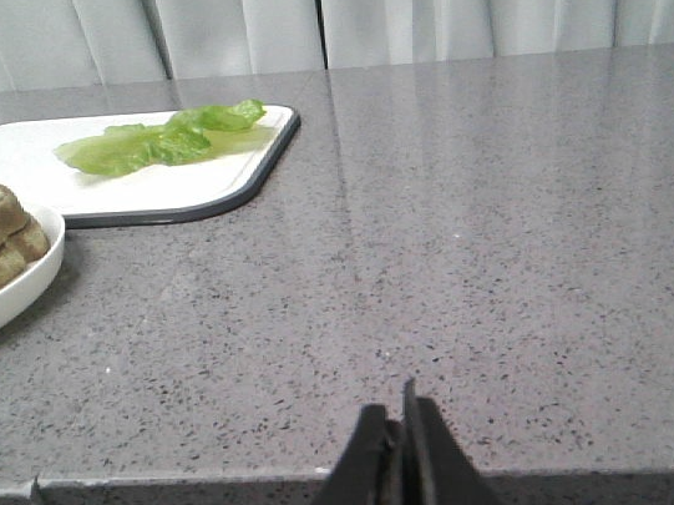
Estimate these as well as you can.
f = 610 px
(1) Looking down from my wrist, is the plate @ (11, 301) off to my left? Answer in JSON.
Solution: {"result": true}
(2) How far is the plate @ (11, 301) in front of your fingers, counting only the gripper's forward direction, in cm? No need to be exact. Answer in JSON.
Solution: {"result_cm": 17}
